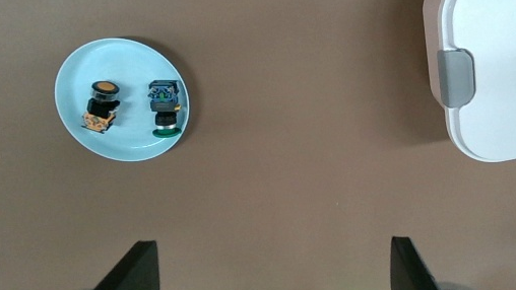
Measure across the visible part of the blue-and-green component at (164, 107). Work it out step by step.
Real size ≈ 8.1 cm
Edges: (162, 80), (168, 136)
Apparent size = √((168 - 162)² + (136 - 80)²) = 56 px
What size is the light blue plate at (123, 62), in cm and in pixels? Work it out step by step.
Real size ≈ 18.5 cm
Edges: (55, 99), (188, 99)
Apparent size = 188 - 55 = 133 px
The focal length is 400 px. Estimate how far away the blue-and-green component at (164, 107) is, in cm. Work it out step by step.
Distance = focal length · real size / apparent size = 400 · 8.1 / 56 = 57.9 cm
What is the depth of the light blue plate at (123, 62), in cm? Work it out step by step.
Distance = focal length · real size / apparent size = 400 · 18.5 / 133 = 55.6 cm
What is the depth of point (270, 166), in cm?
62.3
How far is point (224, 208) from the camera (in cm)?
64.2
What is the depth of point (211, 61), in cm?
56.6
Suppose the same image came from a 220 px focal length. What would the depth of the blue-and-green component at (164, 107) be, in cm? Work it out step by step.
Distance = focal length · real size / apparent size = 220 · 8.1 / 56 = 31.8 cm
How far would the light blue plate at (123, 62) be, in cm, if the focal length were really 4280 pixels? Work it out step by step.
Distance = focal length · real size / apparent size = 4280 · 18.5 / 133 = 595.3 cm
